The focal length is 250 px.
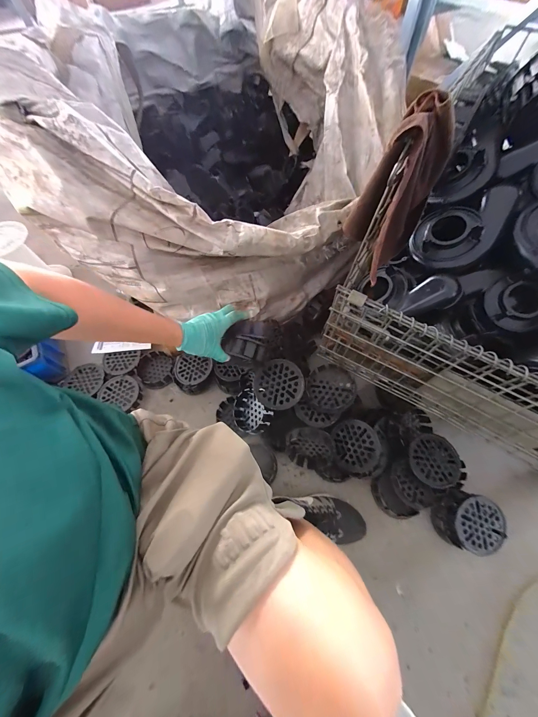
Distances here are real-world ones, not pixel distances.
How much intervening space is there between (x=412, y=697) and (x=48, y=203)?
1253mm

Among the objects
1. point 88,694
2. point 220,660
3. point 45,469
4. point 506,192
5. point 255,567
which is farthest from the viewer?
point 220,660

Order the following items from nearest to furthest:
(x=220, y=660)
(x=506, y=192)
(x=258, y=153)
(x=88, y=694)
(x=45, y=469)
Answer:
(x=45, y=469)
(x=88, y=694)
(x=506, y=192)
(x=220, y=660)
(x=258, y=153)

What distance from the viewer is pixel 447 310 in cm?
55.1

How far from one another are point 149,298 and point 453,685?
1136 millimetres

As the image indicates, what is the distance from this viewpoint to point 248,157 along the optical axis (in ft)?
3.830

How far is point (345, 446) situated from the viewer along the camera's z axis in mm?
696

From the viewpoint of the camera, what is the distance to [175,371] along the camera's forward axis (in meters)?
0.859

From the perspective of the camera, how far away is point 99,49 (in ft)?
2.270

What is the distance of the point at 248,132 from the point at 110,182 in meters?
0.906

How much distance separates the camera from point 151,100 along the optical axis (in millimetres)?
1053

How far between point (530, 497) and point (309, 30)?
4.832ft

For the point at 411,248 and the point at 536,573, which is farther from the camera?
the point at 536,573

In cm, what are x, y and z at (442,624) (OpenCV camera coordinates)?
(40.0, 61.5, 58.2)

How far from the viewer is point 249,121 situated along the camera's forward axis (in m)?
1.119

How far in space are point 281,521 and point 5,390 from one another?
1.020ft

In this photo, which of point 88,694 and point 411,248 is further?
point 411,248

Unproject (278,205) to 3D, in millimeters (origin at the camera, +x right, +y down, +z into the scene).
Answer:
(39, -644, 1061)

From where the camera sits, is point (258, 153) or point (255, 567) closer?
point (255, 567)

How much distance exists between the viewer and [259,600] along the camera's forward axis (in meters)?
0.247

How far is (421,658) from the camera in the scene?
56.1cm

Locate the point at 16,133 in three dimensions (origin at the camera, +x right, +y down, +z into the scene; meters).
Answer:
(-0.489, -0.435, 0.488)

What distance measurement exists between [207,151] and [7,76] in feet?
2.629
